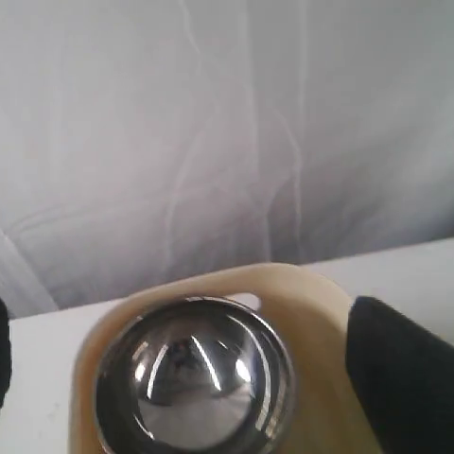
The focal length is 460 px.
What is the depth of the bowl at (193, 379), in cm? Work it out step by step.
True size ≈ 11.7 cm
Edges: (98, 375), (292, 375)
Size in pixels = 292 − 98 = 194 px
Distance from the camera = focal length × true size / size in pixels = 460 × 11.7 / 194 = 27.7 cm
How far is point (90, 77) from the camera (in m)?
0.37
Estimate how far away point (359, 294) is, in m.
0.47
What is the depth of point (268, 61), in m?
0.38
